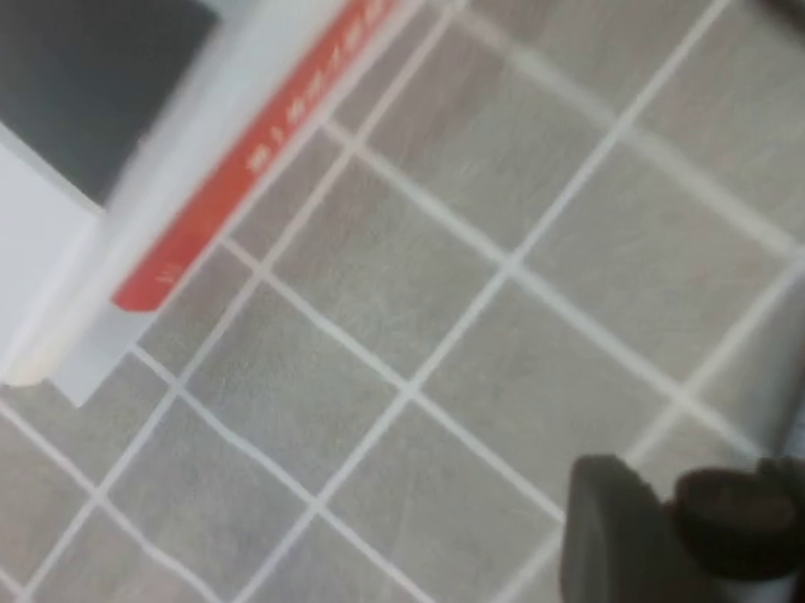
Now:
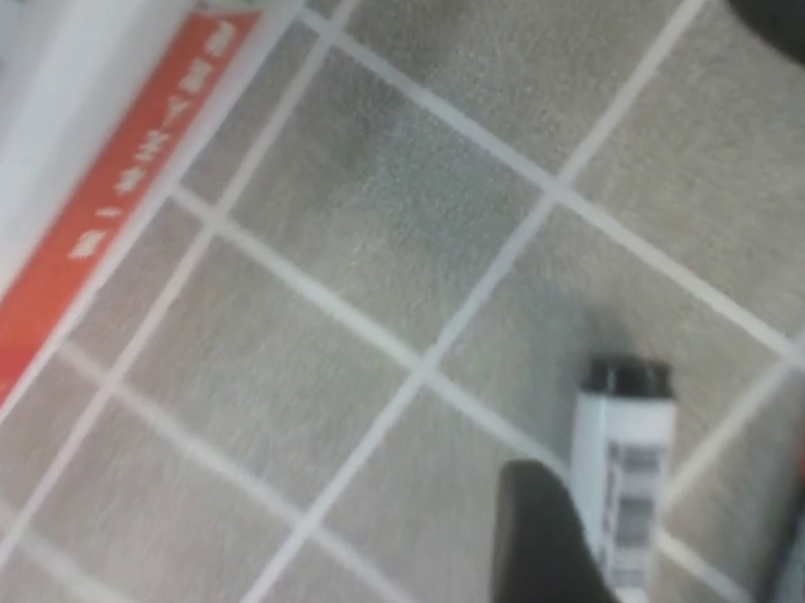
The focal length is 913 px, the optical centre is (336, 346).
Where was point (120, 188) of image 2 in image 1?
[289, 115]
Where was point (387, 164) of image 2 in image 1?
[492, 103]
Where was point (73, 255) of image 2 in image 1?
[248, 165]
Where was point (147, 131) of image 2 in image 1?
[312, 69]
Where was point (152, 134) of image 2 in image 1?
[318, 75]
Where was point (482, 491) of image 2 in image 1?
[552, 364]
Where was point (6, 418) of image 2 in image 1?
[177, 298]
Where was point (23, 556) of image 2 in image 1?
[181, 409]
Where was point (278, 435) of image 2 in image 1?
[391, 316]
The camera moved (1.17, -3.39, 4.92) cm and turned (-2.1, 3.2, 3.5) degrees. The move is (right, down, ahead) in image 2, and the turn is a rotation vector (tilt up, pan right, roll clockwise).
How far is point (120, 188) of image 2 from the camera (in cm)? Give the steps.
Match in image 1: (289, 115)
Lens distortion: small
Corrected for the turn = (289, 115) rotated by (2.1, -3.2, -3.5) degrees = (222, 83)
Parallax in y = 83 − 188 = -105 px
Pixels from centre = 83 − 346 = -263 px
Depth = (focal length × move down − pixels from centre × move ahead) ÷ parallax = (913 × (-3.39) − (-263) × 4.92) ÷ (-105) = (-3095.07 − (-1293.96)) ÷ (-105) = -1801.11 ÷ (-105) = 17.2 cm
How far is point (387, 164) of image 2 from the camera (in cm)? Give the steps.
Match in image 1: (492, 103)
Lens distortion: small
Corrected for the turn = (492, 103) rotated by (2.1, -3.2, -3.5) degrees = (425, 61)
Parallax in y = 61 − 164 = -103 px
Pixels from centre = 61 − 346 = -285 px
Depth = (focal length × move down − pixels from centre × move ahead) ÷ parallax = (913 × (-3.39) − (-285) × 4.92) ÷ (-103) = (-3095.07 − (-1402.2)) ÷ (-103) = -1692.87 ÷ (-103) = 16.4 cm
